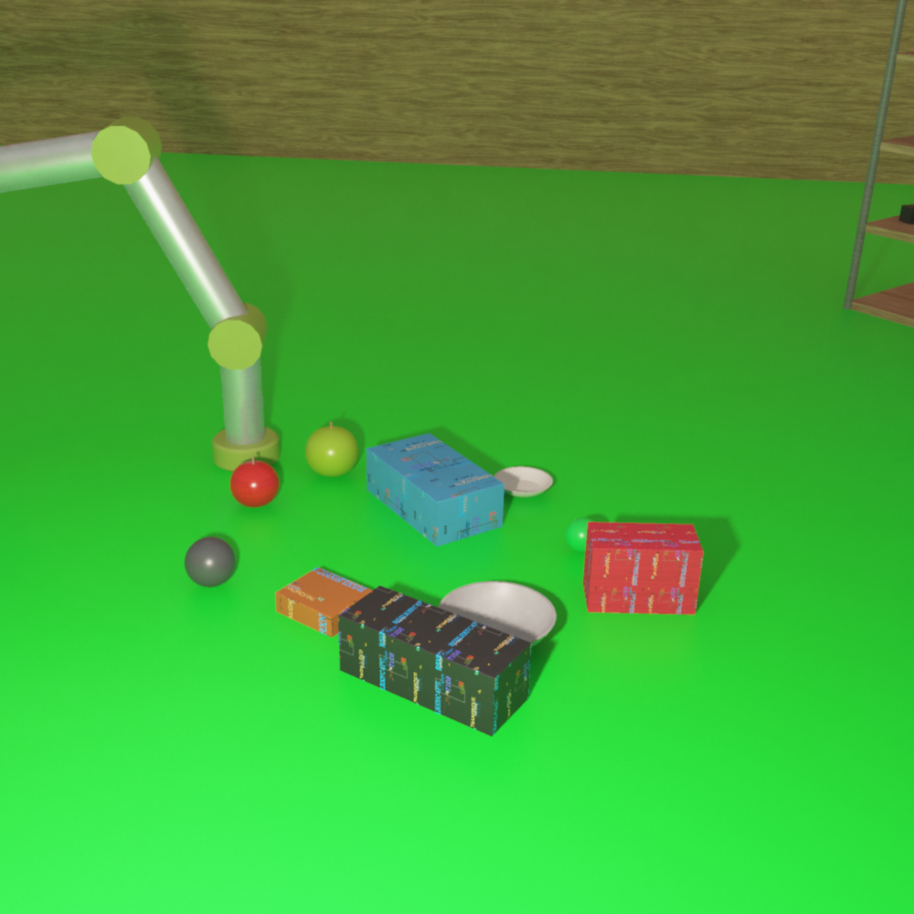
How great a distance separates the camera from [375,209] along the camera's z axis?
2.949 meters

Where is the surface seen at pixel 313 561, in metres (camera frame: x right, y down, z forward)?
(-0.169, 0.123, 1.299)

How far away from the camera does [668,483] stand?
4.930ft

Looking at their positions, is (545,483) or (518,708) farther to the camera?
(545,483)

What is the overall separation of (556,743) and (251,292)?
1473 mm

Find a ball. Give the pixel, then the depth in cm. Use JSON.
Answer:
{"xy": [209, 561], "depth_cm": 121.1}

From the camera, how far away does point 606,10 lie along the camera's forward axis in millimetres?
3296

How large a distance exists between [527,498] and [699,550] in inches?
12.84

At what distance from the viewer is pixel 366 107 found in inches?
137.74

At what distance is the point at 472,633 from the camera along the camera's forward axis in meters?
1.055

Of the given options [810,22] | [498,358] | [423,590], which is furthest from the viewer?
[810,22]

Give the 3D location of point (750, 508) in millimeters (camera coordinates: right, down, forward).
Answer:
(384, 68, 1442)

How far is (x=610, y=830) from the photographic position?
91.8 centimetres

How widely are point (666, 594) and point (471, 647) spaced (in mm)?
274

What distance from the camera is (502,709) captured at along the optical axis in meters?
1.025

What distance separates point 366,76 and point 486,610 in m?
2.658

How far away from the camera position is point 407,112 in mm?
3491
